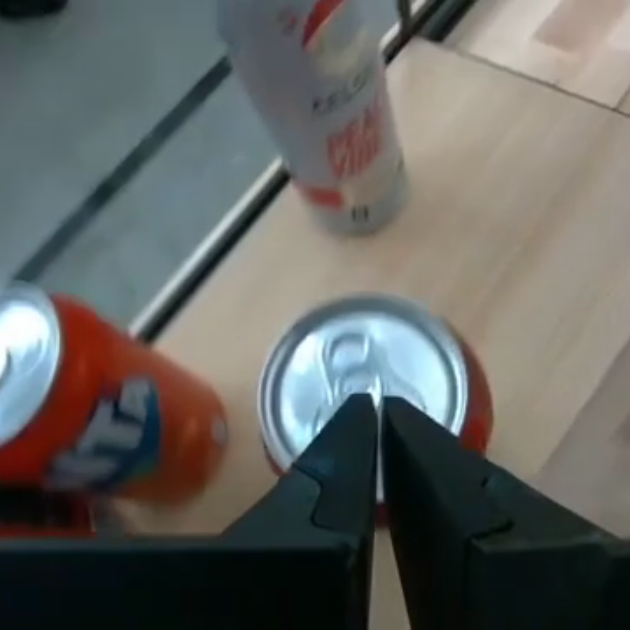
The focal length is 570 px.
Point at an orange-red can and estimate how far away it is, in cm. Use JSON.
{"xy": [58, 408], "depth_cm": 17.2}
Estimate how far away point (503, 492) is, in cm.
6.7
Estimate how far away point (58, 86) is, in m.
1.834
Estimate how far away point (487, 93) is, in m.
0.317
